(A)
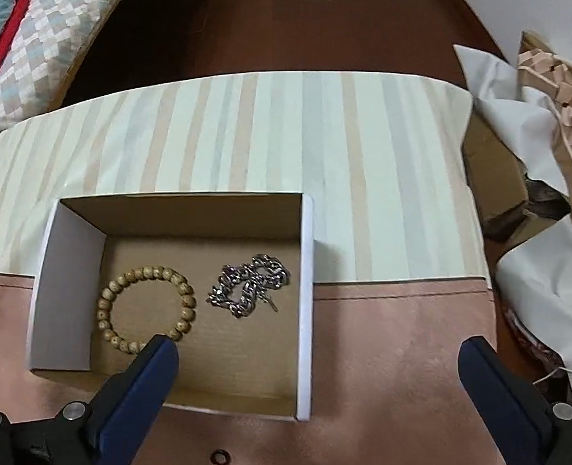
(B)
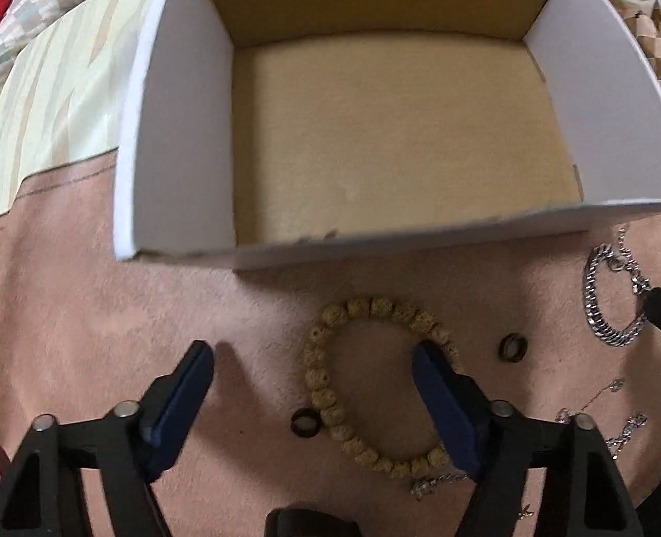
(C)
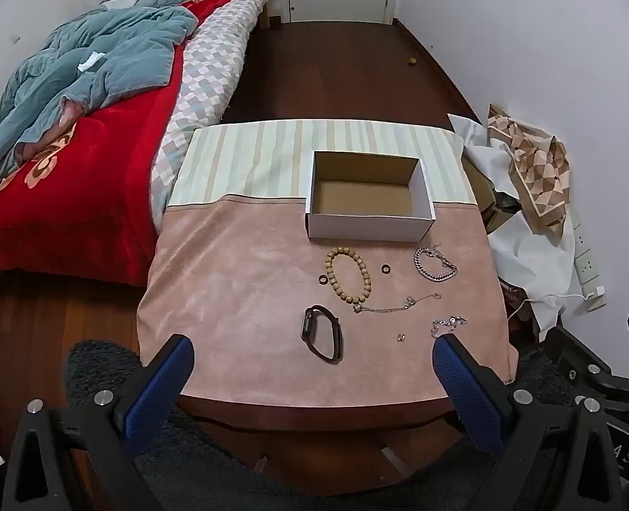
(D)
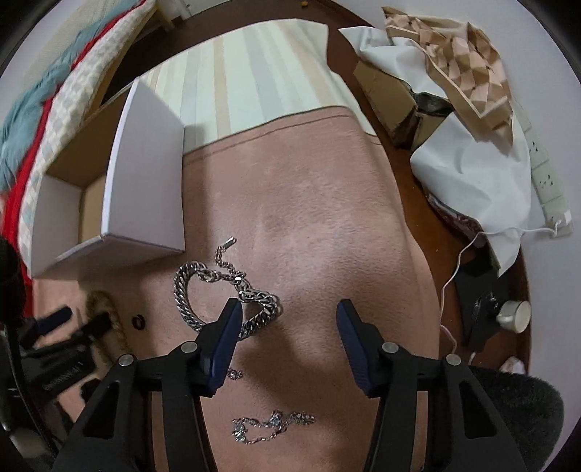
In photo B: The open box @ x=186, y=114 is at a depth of 86 mm.
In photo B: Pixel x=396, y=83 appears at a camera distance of 129 mm.
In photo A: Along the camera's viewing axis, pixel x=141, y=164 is 290 mm out.
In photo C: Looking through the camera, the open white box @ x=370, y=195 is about 480 mm away.
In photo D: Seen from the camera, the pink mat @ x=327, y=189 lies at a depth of 139 mm.
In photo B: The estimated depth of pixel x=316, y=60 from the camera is 132 mm.
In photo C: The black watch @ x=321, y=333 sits 385 mm from the camera.
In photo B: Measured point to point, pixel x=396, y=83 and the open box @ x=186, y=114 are 96 mm apart.
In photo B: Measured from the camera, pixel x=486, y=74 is 127 mm away.
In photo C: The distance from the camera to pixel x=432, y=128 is 567 mm.
